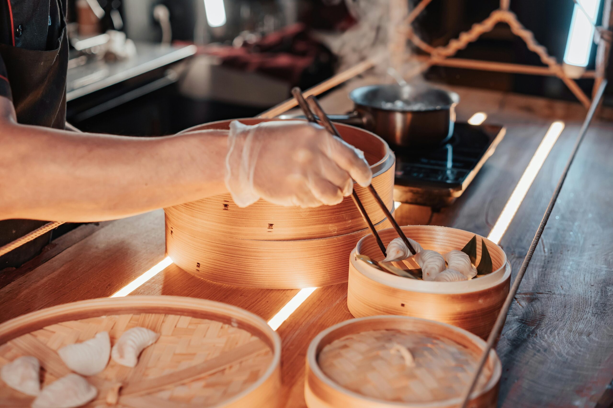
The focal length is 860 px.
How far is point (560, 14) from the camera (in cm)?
224.1
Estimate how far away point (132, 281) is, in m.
1.145
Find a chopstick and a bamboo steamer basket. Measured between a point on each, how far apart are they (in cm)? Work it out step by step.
Chopstick: at (353, 193), depth ≈ 101.7 cm
Bamboo steamer basket: at (278, 230), depth ≈ 109.0 cm
Gap in the image plane ≈ 10.2 cm
Depth gap = 109.0 - 101.7 = 7.3 cm
Distance = √(gap in the image plane² + depth gap²) = √(10.2² + 7.3²) = 12.5 cm
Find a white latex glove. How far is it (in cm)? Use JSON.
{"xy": [290, 164], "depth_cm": 94.1}
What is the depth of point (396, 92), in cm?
169.7
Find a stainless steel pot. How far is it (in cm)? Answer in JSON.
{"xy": [404, 114], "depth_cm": 149.7}
